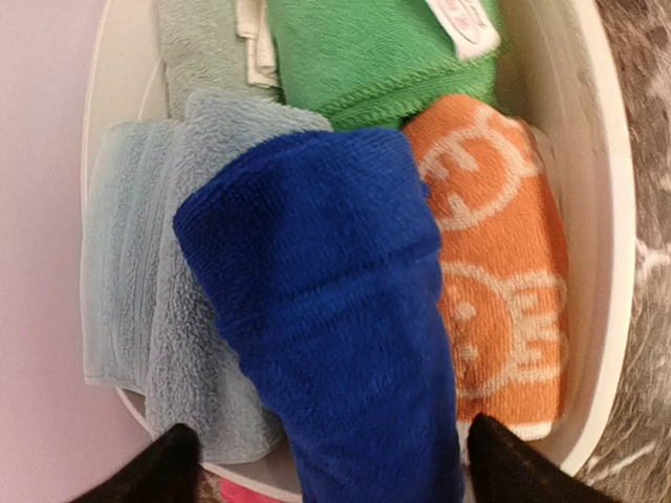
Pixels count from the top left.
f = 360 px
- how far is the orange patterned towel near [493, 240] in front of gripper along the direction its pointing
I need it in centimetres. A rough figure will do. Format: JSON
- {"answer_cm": 4}
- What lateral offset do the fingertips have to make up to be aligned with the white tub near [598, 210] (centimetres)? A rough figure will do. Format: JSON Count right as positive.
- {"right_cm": 8}
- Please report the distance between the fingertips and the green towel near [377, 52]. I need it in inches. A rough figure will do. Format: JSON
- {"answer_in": 5}
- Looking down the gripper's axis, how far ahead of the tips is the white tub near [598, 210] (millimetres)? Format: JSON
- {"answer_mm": 25}
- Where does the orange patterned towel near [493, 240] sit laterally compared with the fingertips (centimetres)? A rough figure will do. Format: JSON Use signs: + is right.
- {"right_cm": 5}
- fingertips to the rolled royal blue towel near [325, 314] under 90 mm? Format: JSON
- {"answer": true}
